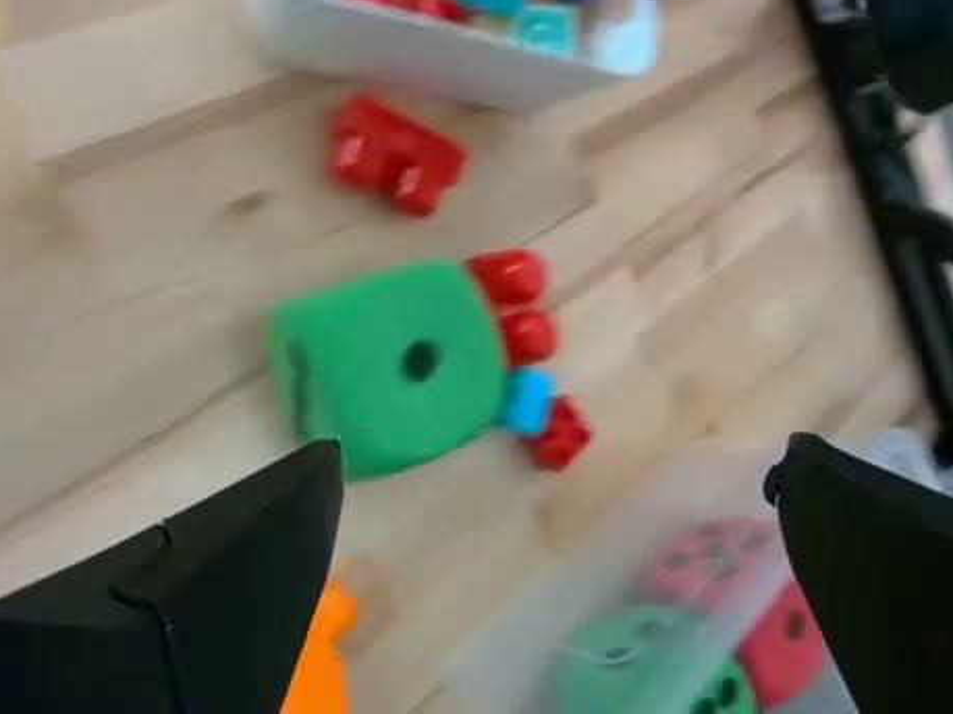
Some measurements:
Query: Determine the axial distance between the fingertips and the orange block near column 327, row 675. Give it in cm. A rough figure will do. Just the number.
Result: 13
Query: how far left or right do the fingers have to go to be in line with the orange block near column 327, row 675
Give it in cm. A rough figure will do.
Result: left 8
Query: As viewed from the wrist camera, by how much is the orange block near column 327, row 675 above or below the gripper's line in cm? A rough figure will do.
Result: down 18
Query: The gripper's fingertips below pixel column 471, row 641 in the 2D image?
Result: no
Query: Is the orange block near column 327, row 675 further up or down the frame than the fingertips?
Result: down
